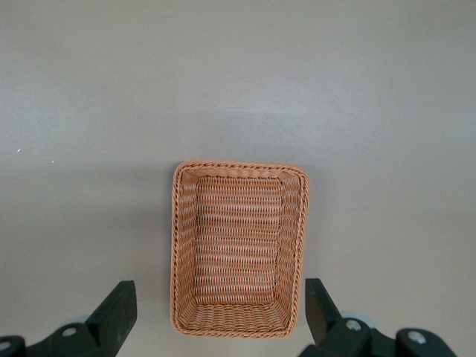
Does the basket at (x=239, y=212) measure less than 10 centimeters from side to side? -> No.
